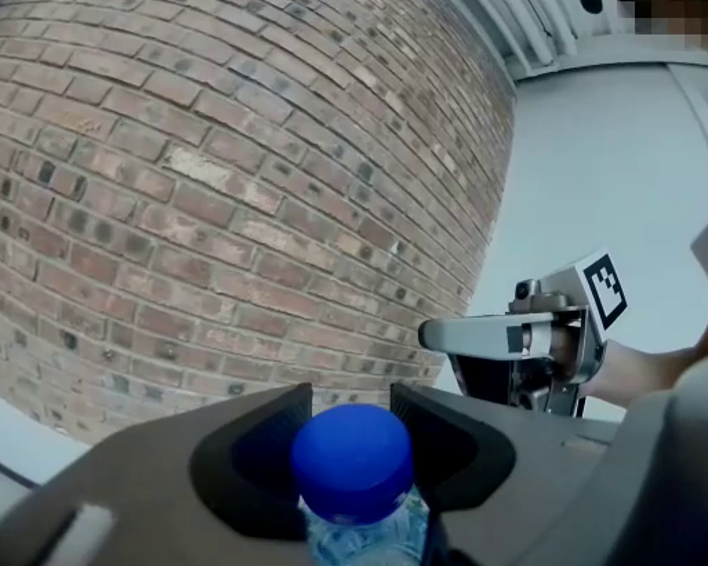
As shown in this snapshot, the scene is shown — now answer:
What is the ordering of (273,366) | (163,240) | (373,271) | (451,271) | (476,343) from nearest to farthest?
(476,343) < (163,240) < (273,366) < (373,271) < (451,271)

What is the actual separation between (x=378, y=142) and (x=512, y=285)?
0.742 m

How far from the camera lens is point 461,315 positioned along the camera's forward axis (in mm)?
833

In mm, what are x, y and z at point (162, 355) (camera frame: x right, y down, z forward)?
(-383, 145, 312)

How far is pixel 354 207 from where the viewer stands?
0.469 meters

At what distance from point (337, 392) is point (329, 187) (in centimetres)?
55.0

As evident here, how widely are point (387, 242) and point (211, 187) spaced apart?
16.48 inches

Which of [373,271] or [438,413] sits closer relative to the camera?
[438,413]

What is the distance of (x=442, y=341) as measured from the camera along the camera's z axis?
152mm

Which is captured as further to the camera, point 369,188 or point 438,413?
point 369,188

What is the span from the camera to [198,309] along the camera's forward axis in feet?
1.120

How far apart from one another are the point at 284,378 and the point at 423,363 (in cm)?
53.1

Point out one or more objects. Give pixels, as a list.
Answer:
- blue cap (352, 459)

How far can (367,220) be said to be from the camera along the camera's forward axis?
1.628ft

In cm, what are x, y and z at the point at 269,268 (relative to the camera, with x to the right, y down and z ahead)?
(-17.0, -3.0, 40.2)

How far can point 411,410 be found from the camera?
0.075m

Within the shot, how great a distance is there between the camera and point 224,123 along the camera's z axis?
0.952 ft

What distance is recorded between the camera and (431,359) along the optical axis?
782 mm
